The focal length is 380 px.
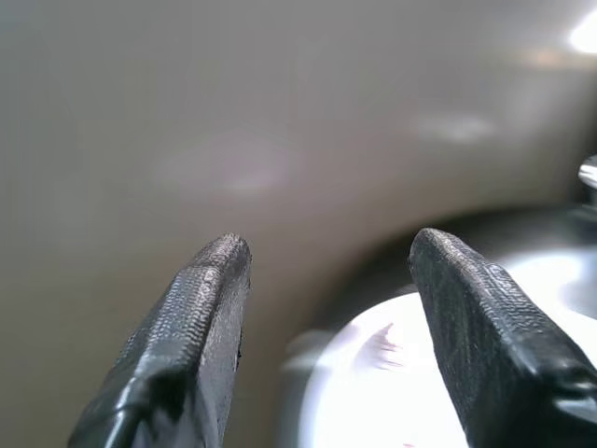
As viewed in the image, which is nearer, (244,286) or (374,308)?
(244,286)

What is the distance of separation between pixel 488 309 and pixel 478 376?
0.013 m

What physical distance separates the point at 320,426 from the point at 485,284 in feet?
0.564

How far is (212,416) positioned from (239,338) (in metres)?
0.029

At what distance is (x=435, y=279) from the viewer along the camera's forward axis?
0.296ft

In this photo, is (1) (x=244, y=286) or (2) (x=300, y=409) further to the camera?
(2) (x=300, y=409)

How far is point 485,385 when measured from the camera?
6.5cm

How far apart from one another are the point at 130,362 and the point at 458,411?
6.3cm

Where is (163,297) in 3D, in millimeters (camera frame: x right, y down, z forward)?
(-25, 15, 71)

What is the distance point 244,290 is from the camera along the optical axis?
10.1 centimetres

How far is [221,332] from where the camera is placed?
0.071 meters

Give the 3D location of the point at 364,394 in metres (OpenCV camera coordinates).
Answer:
(0.041, 0.107, 0.230)

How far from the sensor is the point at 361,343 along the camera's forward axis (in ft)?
0.837

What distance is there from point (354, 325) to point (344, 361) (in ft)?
0.092

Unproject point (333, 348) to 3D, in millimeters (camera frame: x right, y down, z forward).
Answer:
(23, 85, 246)

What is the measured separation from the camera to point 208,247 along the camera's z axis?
0.302 feet

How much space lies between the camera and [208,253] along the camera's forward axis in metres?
0.087

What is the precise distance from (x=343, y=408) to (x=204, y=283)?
0.183m

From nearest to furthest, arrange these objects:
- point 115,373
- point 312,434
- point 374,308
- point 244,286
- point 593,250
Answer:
point 115,373 < point 244,286 < point 312,434 < point 374,308 < point 593,250

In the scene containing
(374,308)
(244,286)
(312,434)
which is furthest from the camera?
(374,308)

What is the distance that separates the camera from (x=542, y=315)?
0.064 meters

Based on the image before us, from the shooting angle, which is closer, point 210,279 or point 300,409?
point 210,279

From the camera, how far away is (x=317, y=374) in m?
0.228
